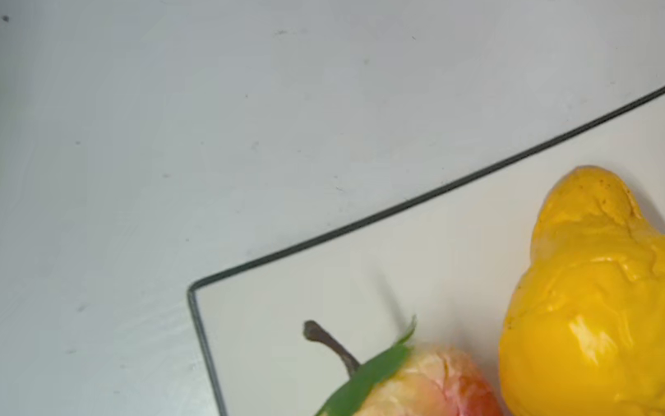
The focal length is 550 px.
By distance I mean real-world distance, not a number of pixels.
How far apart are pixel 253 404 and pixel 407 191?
0.087 meters

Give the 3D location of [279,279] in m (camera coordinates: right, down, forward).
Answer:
(-0.017, 0.024, 0.216)

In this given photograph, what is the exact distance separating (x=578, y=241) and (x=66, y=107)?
0.730ft

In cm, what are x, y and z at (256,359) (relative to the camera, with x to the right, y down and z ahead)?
(-2.3, 4.9, 20.8)

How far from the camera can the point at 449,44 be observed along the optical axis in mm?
237

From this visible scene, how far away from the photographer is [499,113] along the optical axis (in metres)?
0.218

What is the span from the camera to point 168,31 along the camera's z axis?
0.902ft

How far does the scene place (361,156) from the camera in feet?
0.743

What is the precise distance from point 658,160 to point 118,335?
0.209 meters

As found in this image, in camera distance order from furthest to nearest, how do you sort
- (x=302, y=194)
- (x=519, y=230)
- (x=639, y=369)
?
1. (x=302, y=194)
2. (x=519, y=230)
3. (x=639, y=369)

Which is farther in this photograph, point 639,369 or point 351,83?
point 351,83

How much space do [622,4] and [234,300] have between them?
0.200m

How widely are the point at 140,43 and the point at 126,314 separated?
0.116 metres

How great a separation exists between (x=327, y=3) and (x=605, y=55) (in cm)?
12.9

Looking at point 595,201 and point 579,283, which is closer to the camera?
point 579,283

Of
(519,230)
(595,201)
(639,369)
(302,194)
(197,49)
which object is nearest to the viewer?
(639,369)

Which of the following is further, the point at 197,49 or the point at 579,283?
the point at 197,49

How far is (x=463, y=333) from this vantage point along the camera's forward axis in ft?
0.622

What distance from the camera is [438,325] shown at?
0.193 m

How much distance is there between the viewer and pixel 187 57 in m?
0.267

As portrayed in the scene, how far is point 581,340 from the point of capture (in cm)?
12.9

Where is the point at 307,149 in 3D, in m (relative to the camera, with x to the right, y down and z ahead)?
(-0.008, -0.023, 0.234)

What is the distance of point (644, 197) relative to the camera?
188 millimetres
